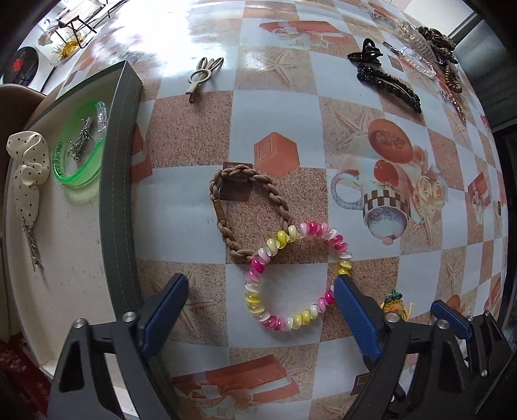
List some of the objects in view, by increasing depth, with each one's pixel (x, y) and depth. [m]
- colorful beaded bracelet: [255, 306]; 0.112 m
- brown braided bracelet: [253, 175]; 0.124 m
- yellow pineapple hair clip: [393, 302]; 0.124 m
- beige hair clip: [206, 68]; 0.128 m

